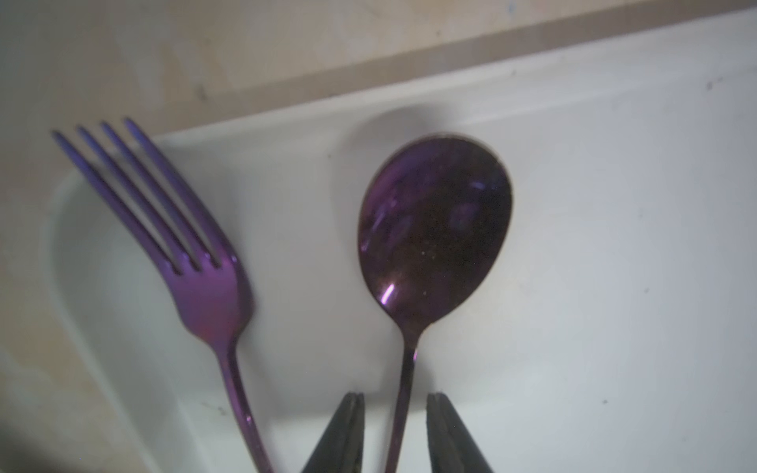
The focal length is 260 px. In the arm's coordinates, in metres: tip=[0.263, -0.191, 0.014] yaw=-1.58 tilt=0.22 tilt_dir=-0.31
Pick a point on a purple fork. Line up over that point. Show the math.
Purple fork: pixel (206, 280)
Where the gripper would land: (386, 399)
Gap right in the image ≈ -0.050 m
Gap up in the image ≈ 0.048 m
Image right, in the arm's axes = (cos(yaw), sin(yaw)) = (cos(-1.58), sin(-1.58)) = (-0.009, -1.000)
Image up, in the arm's axes = (-sin(yaw), cos(yaw)) = (1.000, -0.009)
Move = gap right × image right + gap up × image up = -0.050 × (-0.009, -1.000) + 0.048 × (1.000, -0.009) = (0.048, 0.050) m
New position = tip + move = (0.263, -0.191) + (0.048, 0.050) = (0.311, -0.141) m
Distance to move = √(0.048² + 0.050²) = 0.069 m
Lined up already (within 0.02 m)? 0.069 ≥ 0.02, so no
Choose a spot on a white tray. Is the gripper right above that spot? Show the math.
White tray: pixel (592, 365)
Where the gripper would land: (386, 399)
Gap right in the image ≈ 0.072 m
Gap up in the image ≈ 0.012 m
Image right, in the arm's axes = (cos(yaw), sin(yaw)) = (cos(-1.58), sin(-1.58)) = (-0.009, -1.000)
Image up, in the arm's axes = (-sin(yaw), cos(yaw)) = (1.000, -0.009)
Move = gap right × image right + gap up × image up = 0.072 × (-0.009, -1.000) + 0.012 × (1.000, -0.009) = (0.011, -0.072) m
New position = tip + move = (0.263, -0.191) + (0.011, -0.072) = (0.274, -0.263) m
Distance to move = √(0.011² + (-0.072)²) = 0.073 m
Lined up (within 0.02 m)? 0.073 ≥ 0.02, so no
